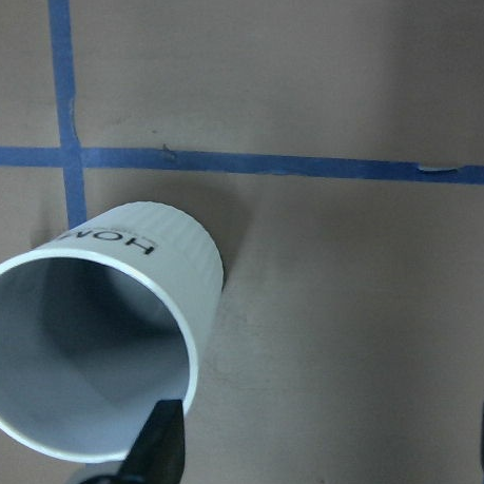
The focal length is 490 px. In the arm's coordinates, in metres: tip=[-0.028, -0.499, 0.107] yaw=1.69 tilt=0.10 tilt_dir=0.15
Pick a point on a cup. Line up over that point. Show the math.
Cup: at (82, 340)
Where the gripper would land: (314, 299)
Error right in the picture ≈ -0.116 m
Error up in the picture ≈ -0.008 m
Picture right, in the arm's axes = (cos(yaw), sin(yaw)) = (cos(1.69), sin(1.69)) = (-0.119, 0.993)
Picture up, in the arm's axes = (-sin(yaw), cos(yaw)) = (-0.993, -0.119)
Move = error right × picture right + error up × picture up = -0.116 × (-0.119, 0.993) + (-0.008) × (-0.993, -0.119) = (0.022, -0.114) m
Target = tip + move = (-0.028, -0.499) + (0.022, -0.114) = (-0.006, -0.613) m
Distance to move = √(0.022² + (-0.114)²) = 0.116 m
Lined up already (within 0.02 m)? 0.116 ≥ 0.02, so no
